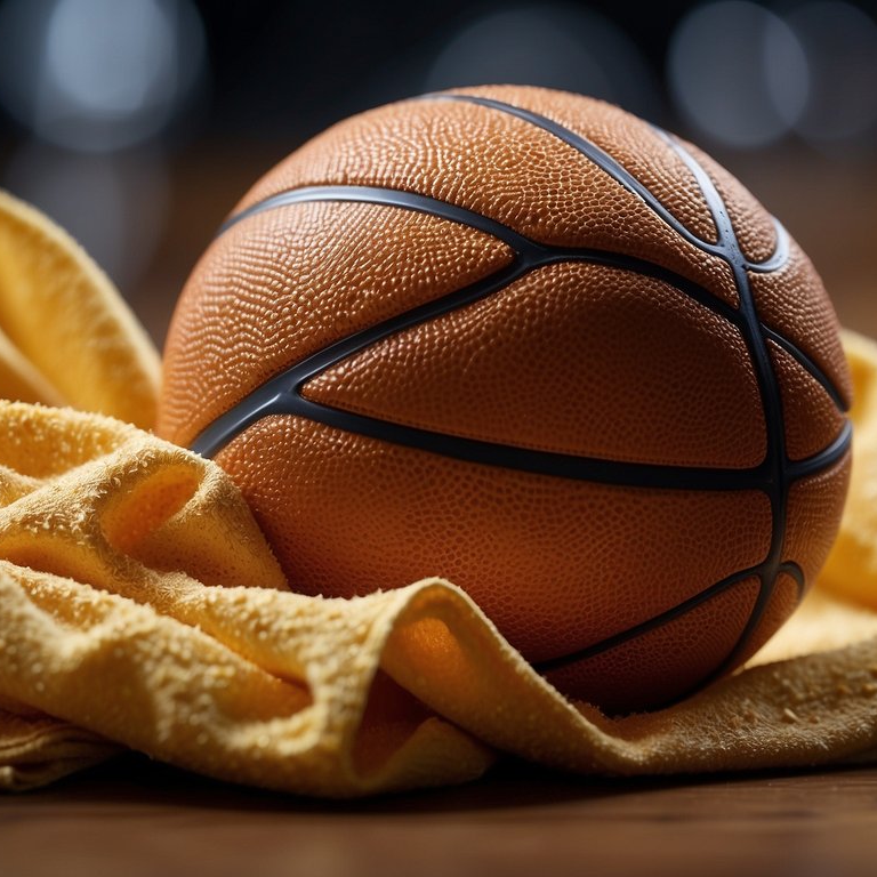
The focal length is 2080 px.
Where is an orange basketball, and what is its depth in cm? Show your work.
Pixel: (525, 386)
Edges: (220, 240), (836, 525)
Size in the image = sqrt((836 - 220)**2 + (525 - 240)**2) = 679 px
Real size ~ 23.4 cm
Depth = focal length * real size / size in the image = 2080 * 23.4 / 679 = 71.7 cm
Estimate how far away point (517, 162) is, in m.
0.73
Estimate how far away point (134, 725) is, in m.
0.65
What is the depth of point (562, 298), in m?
0.70
